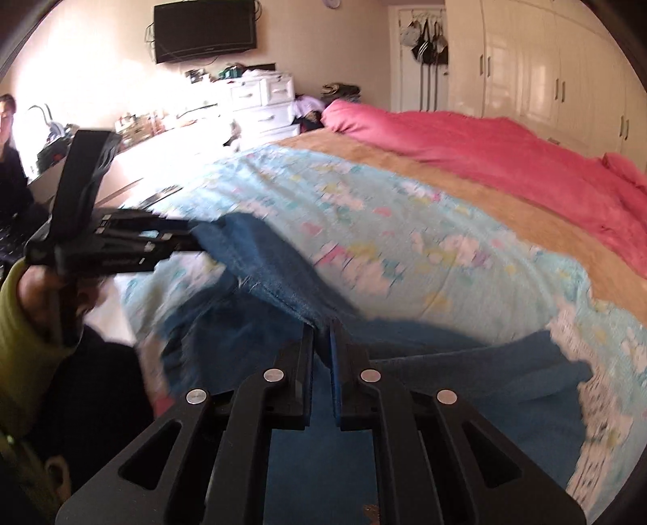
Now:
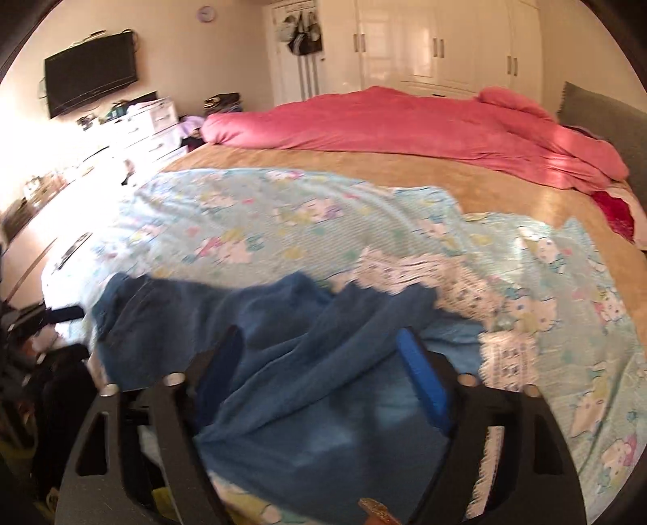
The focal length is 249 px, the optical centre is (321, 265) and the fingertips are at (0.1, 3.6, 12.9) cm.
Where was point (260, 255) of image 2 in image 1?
[399, 290]
